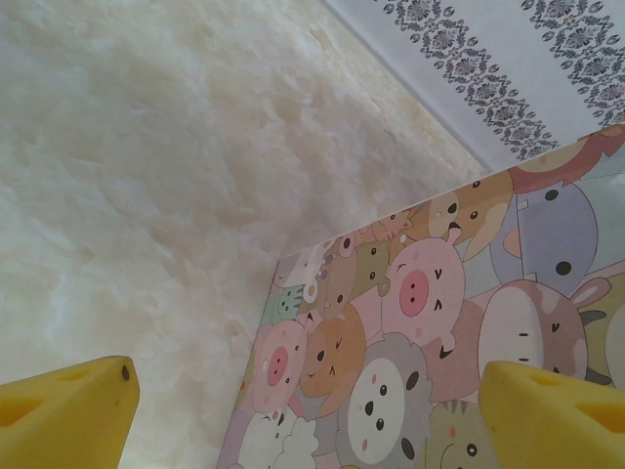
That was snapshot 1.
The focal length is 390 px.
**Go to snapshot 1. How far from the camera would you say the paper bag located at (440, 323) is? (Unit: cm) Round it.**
19cm

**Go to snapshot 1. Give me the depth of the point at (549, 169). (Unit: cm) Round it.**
18cm

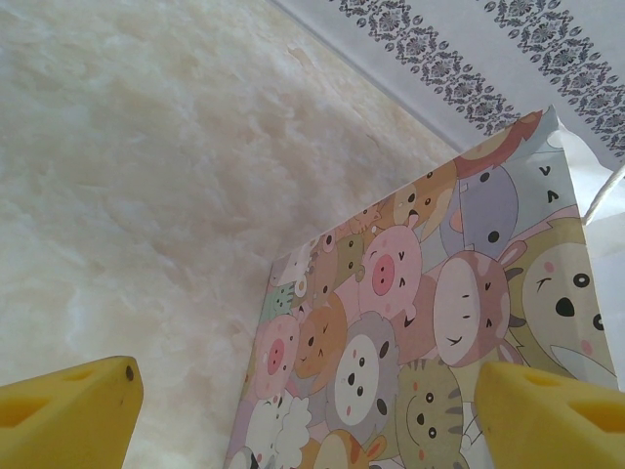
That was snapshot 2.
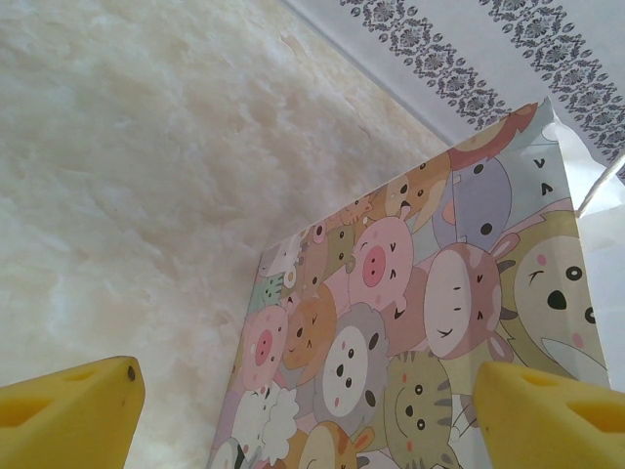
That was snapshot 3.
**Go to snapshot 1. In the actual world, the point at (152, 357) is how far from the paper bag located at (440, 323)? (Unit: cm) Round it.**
19cm

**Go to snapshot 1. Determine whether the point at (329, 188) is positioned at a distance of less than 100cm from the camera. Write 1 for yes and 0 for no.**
1

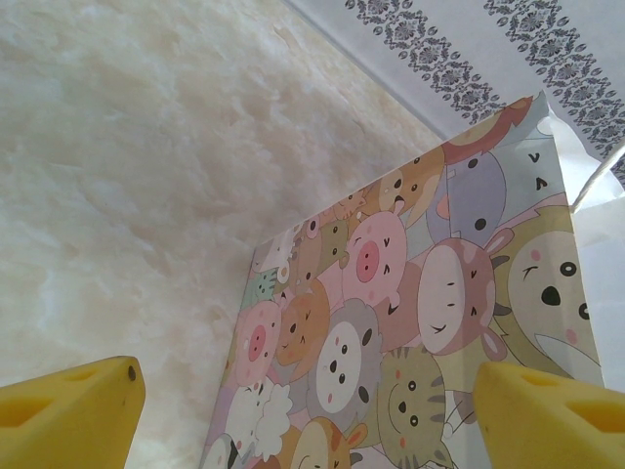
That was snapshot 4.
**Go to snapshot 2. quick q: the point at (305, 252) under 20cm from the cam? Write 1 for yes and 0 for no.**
0

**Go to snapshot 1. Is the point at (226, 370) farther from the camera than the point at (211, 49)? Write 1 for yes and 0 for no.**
0

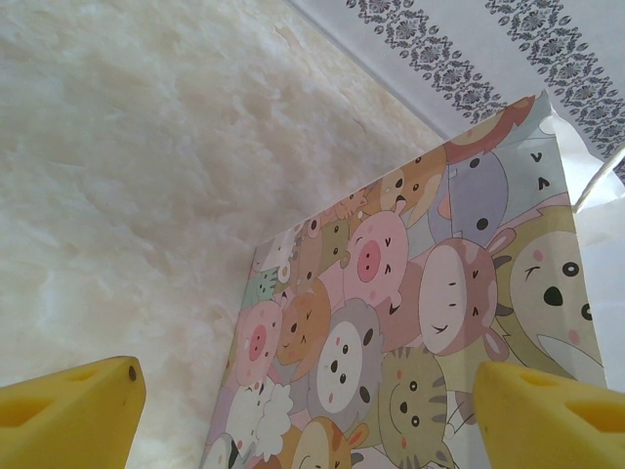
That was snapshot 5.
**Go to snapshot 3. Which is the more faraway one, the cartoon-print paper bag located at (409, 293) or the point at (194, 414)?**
The point at (194, 414)

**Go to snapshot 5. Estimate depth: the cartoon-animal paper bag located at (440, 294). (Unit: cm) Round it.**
18cm

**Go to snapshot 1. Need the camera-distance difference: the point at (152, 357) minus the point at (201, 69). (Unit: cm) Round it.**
-9cm

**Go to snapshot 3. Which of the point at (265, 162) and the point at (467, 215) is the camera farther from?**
The point at (265, 162)

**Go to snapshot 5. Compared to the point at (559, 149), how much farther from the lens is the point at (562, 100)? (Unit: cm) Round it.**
49cm

